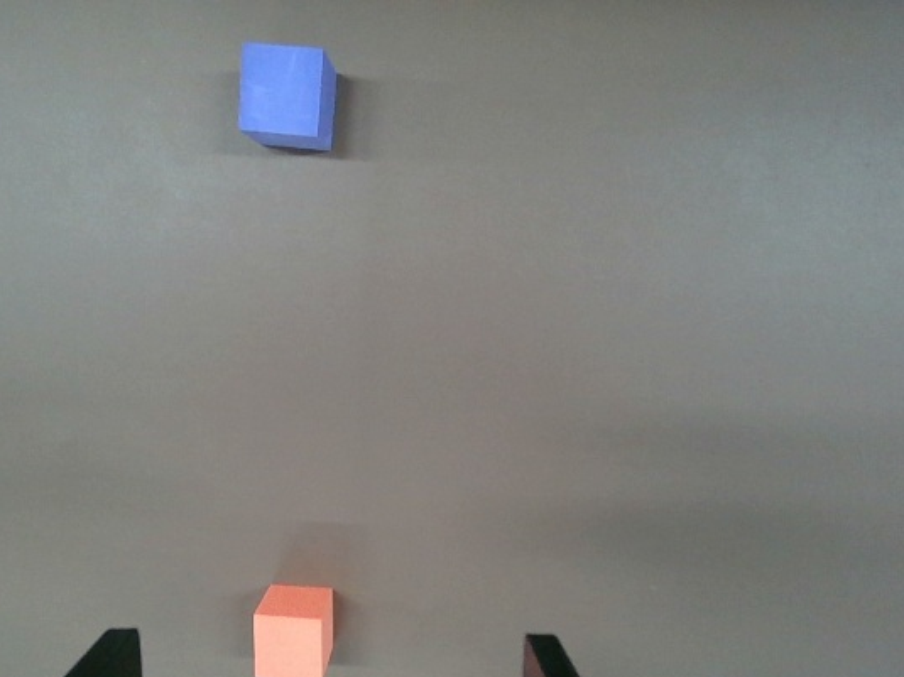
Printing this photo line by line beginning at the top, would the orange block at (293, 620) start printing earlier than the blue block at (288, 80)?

no

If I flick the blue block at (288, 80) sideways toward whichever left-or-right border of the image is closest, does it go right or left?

left

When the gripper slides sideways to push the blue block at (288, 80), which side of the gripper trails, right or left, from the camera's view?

right

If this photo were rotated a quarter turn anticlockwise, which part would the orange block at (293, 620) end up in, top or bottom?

bottom

